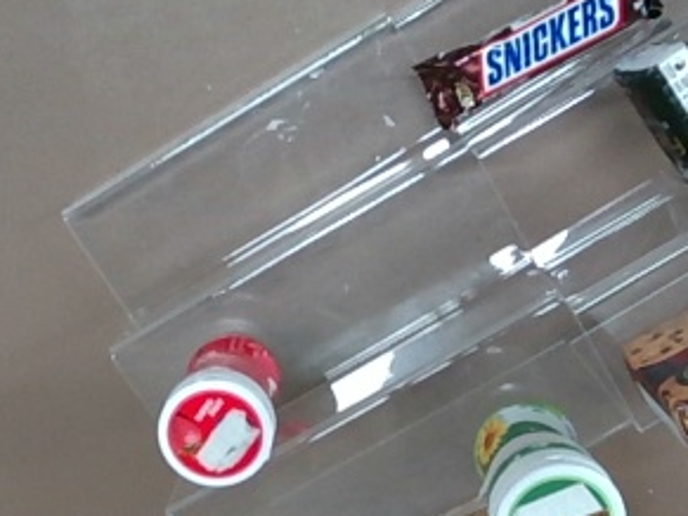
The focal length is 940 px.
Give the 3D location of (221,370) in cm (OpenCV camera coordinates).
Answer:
(-5.4, 4.9, 41.1)

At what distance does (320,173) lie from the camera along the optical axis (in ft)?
1.864

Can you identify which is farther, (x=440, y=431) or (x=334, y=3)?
(x=334, y=3)

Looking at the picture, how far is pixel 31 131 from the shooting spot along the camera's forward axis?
0.569 metres

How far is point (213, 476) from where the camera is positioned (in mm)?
410

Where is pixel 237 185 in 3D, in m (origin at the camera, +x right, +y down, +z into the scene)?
(-0.064, -0.043, 0.569)

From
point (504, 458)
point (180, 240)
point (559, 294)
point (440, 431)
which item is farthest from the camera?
point (180, 240)

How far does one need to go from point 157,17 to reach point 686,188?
1.088 feet

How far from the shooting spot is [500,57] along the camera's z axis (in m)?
0.487

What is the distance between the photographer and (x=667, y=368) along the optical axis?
432 millimetres

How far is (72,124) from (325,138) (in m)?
0.151

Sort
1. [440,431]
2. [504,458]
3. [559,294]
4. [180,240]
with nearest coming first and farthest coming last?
[504,458], [440,431], [559,294], [180,240]

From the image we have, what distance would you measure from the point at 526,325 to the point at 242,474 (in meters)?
0.171

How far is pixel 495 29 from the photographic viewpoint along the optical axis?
0.549 m

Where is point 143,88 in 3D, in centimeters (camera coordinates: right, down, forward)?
(-11.9, -10.0, 56.5)

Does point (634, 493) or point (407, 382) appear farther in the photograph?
point (634, 493)

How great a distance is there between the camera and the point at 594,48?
1.711 feet

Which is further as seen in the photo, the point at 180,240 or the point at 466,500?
the point at 180,240

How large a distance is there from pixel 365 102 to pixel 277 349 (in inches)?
6.34

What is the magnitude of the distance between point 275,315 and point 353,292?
0.051m

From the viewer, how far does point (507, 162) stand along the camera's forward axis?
574 mm

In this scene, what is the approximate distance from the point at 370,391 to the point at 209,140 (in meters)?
0.181

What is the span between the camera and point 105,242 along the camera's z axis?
0.579 m
